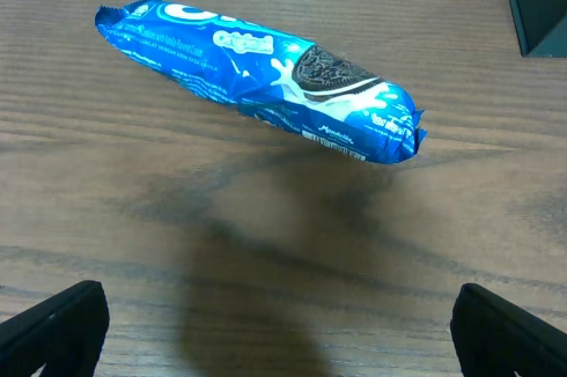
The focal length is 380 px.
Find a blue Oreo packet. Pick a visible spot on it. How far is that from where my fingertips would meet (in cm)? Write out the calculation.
Where the fingertips would meet: at (273, 302), depth ≈ 9.5 cm
Blue Oreo packet: at (256, 80), depth ≈ 19.4 cm
Forward = object depth − fingertip depth = 19.4 − 9.5 = 9.9 cm
Right of the fingertips ≈ -1.0 cm
Down from the fingertips ≈ -8.0 cm
Total distance = √(forward² + right² + down²) = √(9.9² + (-1.0)² + (-8.0)²) = 12.8 cm
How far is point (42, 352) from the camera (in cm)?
7.2
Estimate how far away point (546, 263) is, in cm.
19.2
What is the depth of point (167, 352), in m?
0.180
